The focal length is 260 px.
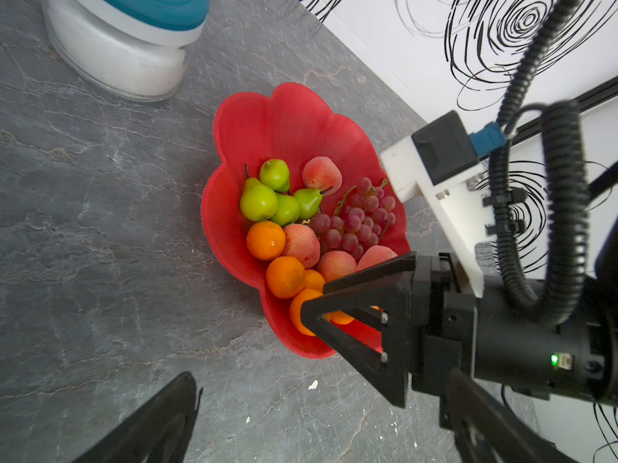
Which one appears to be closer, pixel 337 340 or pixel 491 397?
pixel 491 397

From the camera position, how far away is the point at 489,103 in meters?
0.65

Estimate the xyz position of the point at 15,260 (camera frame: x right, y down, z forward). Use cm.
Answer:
(-15.9, 1.5, 15.0)

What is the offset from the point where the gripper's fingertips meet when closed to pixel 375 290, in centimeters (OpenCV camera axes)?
(3.2, -2.2, 4.8)

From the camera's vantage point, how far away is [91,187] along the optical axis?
0.18 metres

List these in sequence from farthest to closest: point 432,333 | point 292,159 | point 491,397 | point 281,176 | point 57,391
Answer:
point 292,159
point 281,176
point 57,391
point 432,333
point 491,397

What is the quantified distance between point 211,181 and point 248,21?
0.27m

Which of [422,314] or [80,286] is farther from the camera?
[80,286]

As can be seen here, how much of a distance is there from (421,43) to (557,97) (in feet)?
1.39

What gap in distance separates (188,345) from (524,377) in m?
0.20

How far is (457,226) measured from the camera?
0.451 feet

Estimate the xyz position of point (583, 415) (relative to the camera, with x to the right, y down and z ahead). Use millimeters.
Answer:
(595, 372, 521)

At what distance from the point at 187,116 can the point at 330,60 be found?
0.29m

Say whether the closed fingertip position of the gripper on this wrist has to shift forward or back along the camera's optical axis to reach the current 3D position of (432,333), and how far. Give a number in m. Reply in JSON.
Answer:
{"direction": "forward", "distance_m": 0.028}

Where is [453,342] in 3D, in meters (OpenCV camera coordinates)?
(0.065, 0.047, 0.112)

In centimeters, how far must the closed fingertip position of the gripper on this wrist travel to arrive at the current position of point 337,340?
7.1

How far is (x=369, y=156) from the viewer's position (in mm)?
331

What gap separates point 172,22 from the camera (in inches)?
6.57

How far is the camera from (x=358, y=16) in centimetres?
48.5

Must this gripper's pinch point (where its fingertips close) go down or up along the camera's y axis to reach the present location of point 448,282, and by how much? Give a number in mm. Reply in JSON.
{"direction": "up", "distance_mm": 26}

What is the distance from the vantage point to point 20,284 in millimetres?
149

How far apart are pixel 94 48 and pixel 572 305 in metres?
0.28

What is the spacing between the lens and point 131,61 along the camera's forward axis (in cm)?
18.2

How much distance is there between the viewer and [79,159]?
7.15 inches

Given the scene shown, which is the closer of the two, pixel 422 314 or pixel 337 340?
pixel 422 314

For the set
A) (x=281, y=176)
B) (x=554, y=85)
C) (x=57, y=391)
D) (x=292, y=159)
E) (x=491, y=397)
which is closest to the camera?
(x=491, y=397)

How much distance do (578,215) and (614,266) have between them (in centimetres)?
5.4
